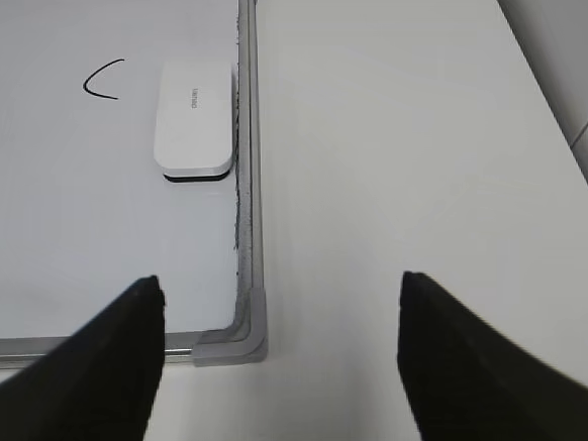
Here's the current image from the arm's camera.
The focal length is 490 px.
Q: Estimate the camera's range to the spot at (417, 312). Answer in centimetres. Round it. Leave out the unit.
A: 10
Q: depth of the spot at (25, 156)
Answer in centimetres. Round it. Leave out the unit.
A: 41
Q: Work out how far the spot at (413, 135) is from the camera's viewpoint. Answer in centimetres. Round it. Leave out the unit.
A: 45
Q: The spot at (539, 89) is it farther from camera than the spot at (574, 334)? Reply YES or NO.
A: YES.
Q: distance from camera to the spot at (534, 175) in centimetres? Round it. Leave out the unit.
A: 43
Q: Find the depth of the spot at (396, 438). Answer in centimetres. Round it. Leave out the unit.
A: 30
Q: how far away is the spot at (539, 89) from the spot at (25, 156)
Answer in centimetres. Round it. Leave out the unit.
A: 47
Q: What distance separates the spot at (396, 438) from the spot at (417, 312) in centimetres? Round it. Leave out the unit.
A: 23
